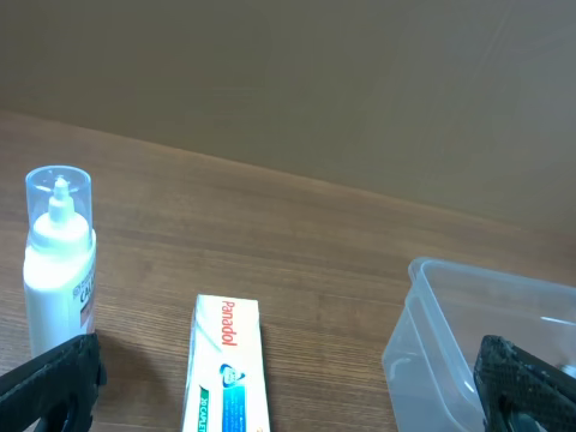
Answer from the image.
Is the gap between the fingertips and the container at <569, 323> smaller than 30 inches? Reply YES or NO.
YES

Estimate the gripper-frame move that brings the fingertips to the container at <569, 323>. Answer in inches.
9.3 inches right, then 6.0 inches down, then 7.2 inches forward

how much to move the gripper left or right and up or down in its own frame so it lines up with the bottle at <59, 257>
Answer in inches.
4.7 inches left, then 1.3 inches down

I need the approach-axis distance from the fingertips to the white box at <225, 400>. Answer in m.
0.093 metres

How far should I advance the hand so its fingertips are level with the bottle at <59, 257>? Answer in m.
0.098 metres

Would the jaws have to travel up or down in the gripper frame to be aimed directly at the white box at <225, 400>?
down

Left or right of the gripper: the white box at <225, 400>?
left

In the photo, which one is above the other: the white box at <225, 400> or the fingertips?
the fingertips

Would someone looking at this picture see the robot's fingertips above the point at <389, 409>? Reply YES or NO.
YES

